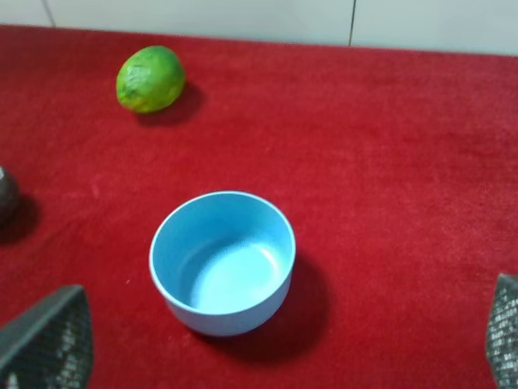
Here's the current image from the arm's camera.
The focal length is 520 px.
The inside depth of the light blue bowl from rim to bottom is 5 cm.
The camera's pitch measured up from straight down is 40 degrees.
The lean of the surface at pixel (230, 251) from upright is 85 degrees.
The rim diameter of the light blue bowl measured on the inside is 11 cm.
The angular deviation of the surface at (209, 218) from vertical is 12 degrees.
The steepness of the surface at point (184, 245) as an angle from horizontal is 75 degrees.
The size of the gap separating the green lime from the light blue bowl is 18 cm.
